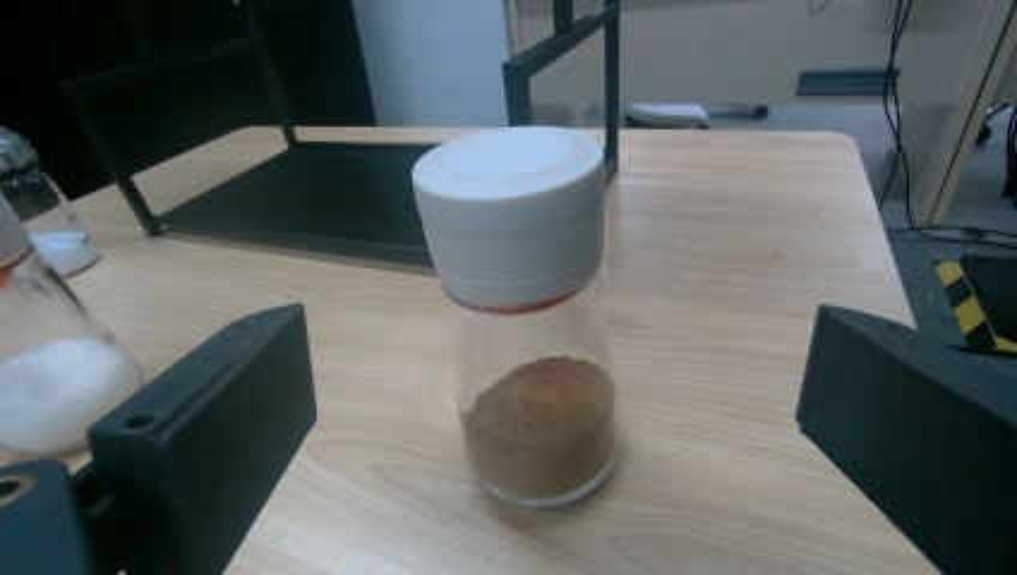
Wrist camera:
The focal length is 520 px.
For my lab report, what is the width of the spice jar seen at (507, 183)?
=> That'd be about 0.048 m.
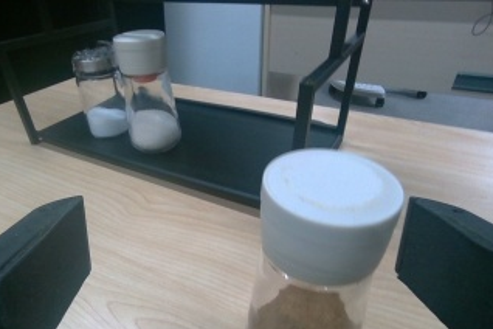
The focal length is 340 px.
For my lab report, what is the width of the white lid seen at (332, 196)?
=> That'd be about 0.049 m.
